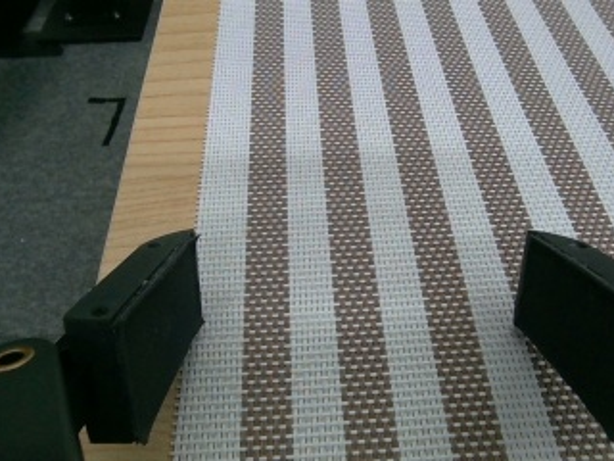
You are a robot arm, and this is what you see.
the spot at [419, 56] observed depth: 5.9 in.
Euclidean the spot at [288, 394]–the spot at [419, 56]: 4.9 in.
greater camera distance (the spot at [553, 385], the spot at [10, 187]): The spot at [10, 187].
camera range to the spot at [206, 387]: 3.8 in.
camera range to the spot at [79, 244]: 34.1 in.
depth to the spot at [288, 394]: 3.7 in.
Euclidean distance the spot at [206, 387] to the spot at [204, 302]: 0.8 in.
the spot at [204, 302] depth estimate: 4.2 in.
